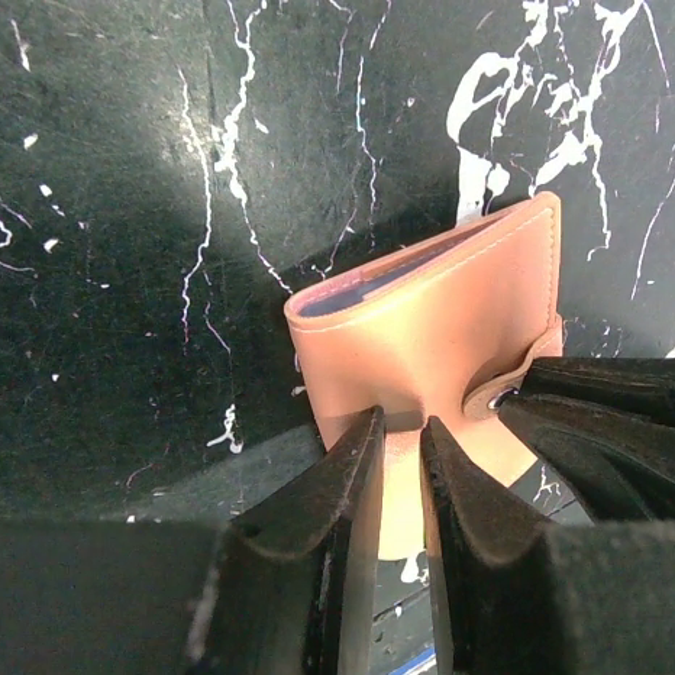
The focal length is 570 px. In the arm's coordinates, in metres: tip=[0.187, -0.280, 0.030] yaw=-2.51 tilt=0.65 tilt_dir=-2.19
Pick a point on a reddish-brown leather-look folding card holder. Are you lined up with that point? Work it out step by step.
Reddish-brown leather-look folding card holder: pixel (435, 326)
Going straight down, the gripper lands at: (399, 423)
Error right in the picture ≈ 0.010 m
Error up in the picture ≈ 0.029 m
Picture right, in the arm's axes = (cos(yaw), sin(yaw)) = (cos(-2.51), sin(-2.51)) = (-0.807, -0.590)
Picture up, in the arm's axes = (-sin(yaw), cos(yaw)) = (0.590, -0.807)
Move = error right * picture right + error up * picture up = 0.010 * (-0.807, -0.590) + 0.029 * (0.590, -0.807) = (0.009, -0.029) m
New position = tip + move = (0.187, -0.280) + (0.009, -0.029) = (0.196, -0.309) m
Distance to move = sqrt(0.009^2 + (-0.029)^2) = 0.030 m
Lined up (within 0.02 m)? 0.030 >= 0.02, so no
